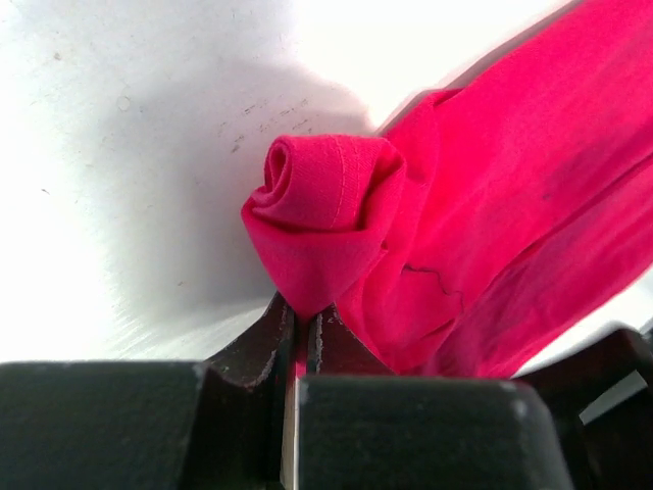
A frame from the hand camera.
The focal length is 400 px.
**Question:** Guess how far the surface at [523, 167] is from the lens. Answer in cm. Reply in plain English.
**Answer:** That's 17.2cm.

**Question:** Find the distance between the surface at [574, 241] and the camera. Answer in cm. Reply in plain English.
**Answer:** Roughly 21.8cm.

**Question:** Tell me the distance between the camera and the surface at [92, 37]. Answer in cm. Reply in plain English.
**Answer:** The depth is 8.7cm.

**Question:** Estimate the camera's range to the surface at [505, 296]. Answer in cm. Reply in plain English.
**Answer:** That's 21.9cm.

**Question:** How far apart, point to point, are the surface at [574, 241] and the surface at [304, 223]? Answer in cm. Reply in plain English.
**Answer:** They're about 17.8cm apart.

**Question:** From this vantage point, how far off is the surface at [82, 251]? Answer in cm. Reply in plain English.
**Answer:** I'd say 10.9cm.

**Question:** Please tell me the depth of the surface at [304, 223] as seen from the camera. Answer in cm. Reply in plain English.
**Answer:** Somewhere near 11.3cm.

